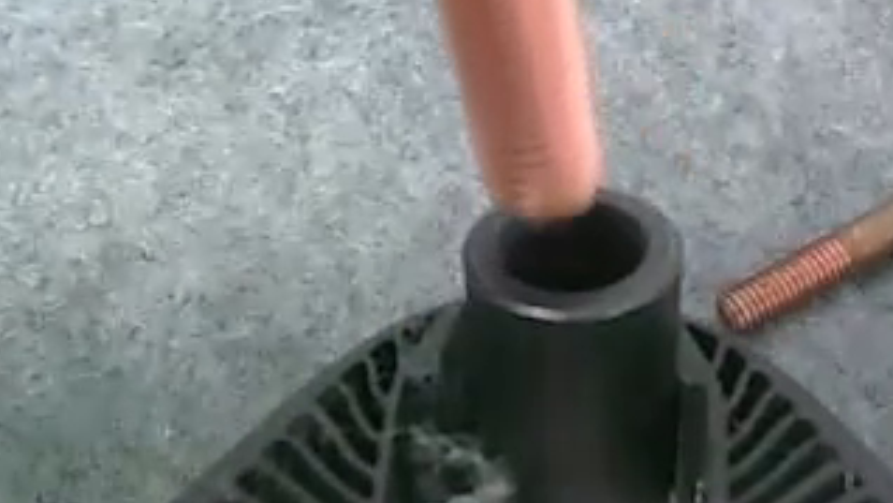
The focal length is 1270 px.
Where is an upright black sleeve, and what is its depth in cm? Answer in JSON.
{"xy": [568, 479], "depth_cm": 11.6}
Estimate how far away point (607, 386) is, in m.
0.111
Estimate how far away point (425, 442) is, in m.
0.110
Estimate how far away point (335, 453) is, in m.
0.104
